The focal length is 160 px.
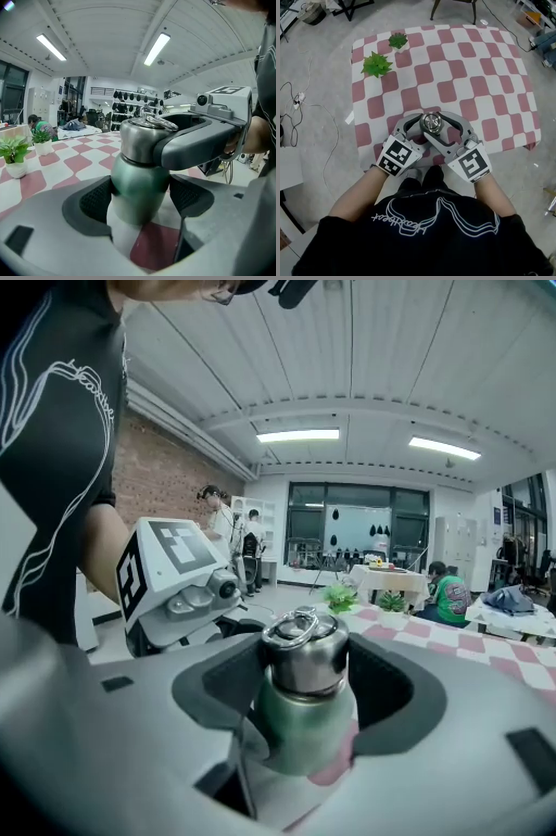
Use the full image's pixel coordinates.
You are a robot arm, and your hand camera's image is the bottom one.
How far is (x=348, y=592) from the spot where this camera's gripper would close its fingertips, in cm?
27.9

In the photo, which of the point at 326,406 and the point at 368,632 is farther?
the point at 326,406

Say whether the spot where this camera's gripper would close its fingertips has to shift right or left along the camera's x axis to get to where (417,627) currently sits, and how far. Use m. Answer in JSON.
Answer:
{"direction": "right", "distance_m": 0.326}

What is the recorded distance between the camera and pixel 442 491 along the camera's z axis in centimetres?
238.2

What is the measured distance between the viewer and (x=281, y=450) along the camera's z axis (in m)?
2.941

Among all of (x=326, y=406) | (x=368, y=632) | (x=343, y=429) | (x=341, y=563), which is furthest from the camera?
(x=341, y=563)

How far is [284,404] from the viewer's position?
1.645 meters

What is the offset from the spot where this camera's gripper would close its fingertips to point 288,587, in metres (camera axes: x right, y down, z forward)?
(0.219, 0.574, 3.282)

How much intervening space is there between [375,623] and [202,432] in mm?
2908

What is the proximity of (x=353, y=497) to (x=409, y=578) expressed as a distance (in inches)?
107.22

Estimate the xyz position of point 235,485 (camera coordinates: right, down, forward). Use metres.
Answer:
(-1.027, -1.684, 3.626)

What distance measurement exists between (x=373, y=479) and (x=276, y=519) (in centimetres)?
243.3

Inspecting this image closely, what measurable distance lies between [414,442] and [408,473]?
5.415ft

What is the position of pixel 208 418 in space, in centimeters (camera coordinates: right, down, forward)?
(-118.4, -216.1, 206.2)

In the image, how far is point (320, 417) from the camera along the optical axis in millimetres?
1857

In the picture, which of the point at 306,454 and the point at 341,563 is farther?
the point at 341,563

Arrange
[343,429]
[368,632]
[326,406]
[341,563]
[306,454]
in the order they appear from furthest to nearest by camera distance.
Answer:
[341,563]
[306,454]
[343,429]
[326,406]
[368,632]

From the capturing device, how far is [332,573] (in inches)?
128.41

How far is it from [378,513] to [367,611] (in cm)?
374.6

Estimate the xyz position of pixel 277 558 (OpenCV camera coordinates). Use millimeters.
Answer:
(-15, 12, 3694)

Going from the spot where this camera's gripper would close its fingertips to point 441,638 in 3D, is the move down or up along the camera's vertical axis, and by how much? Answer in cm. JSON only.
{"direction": "down", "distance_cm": 13.5}

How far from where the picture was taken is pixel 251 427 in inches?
89.71

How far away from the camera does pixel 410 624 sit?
0.319 metres

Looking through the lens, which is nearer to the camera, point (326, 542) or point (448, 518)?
point (448, 518)

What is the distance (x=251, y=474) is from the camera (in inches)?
134.25

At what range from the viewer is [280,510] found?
3794 mm

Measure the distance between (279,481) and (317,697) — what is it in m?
4.158
